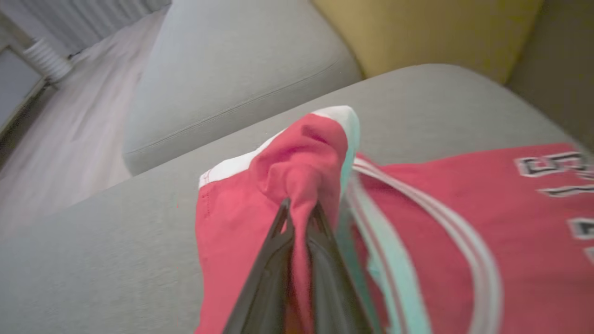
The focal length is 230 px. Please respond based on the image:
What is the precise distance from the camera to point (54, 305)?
0.248 meters

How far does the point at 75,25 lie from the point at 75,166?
272.0 cm

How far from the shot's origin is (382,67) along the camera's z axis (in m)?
0.421

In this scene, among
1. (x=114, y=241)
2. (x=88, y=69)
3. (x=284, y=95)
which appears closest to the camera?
(x=114, y=241)

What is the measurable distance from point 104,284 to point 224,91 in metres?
0.370

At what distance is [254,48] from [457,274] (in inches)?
21.09

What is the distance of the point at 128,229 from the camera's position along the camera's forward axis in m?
0.281

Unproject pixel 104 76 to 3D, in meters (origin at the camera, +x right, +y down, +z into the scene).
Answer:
(-1.653, -0.934, 1.890)

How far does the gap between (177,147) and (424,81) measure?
45.5 cm

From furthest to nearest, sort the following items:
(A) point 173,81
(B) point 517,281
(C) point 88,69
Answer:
(C) point 88,69
(A) point 173,81
(B) point 517,281

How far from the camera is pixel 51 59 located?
86.68 inches

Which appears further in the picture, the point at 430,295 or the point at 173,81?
the point at 173,81

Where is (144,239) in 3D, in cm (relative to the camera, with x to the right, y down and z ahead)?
(-17.8, 6.3, 26.2)

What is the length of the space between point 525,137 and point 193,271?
0.350 m

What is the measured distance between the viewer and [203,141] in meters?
0.464

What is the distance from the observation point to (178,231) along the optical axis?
25.3 cm

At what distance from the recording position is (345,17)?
0.460 meters

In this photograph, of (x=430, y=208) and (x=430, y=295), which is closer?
(x=430, y=295)

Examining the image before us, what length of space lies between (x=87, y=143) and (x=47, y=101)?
1526 millimetres

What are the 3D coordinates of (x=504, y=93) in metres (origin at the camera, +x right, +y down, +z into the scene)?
(0.247, -0.110, 0.262)

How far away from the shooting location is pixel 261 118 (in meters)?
0.452

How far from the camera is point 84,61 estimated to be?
2.427 m

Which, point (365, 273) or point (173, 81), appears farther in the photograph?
point (173, 81)
